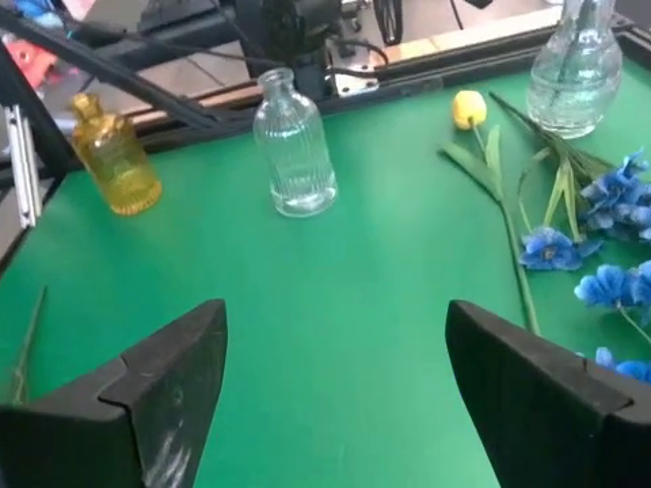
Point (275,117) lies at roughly 368 mm from the camera.
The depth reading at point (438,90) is 553 mm.
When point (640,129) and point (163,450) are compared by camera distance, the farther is point (640,129).
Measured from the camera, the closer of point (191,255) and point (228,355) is point (228,355).
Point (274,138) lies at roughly 372 mm from the camera.
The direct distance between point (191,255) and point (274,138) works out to 141 mm.
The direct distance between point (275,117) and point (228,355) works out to 199 mm.
